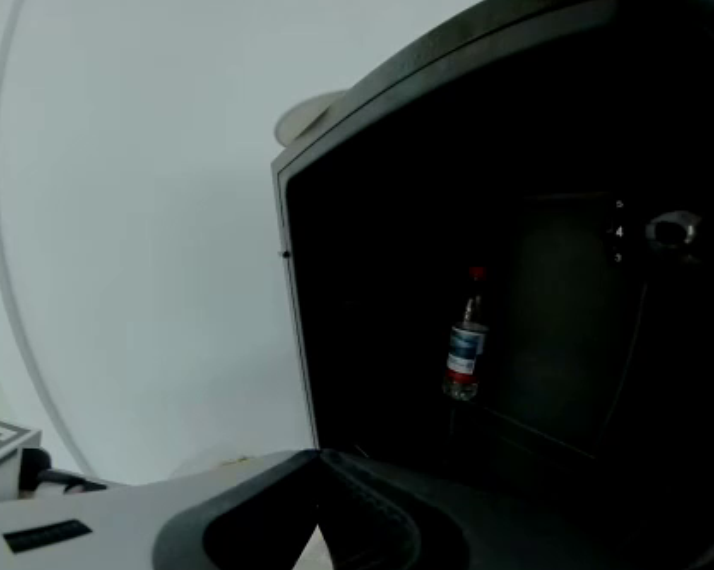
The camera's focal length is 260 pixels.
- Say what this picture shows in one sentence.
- A clear plastic bottle with a red cap stands inside a dark, open compartment, seen from a gripper's camera.
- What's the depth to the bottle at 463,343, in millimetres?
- roughly 402 mm
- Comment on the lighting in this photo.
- The inside of the compartment is very dark, while the pale surface on the left is much brighter.
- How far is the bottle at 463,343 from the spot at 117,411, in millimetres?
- roughly 725 mm
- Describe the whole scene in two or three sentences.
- A dark, box-like compartment with a grey edge fills the right side of the view, and a clear bottle with a blue, white and red label is inside it. A plain pale surface takes up most of the left side. Black and grey gripper parts are visible along the bottom edge.
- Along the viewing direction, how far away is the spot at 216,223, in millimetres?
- roughly 496 mm
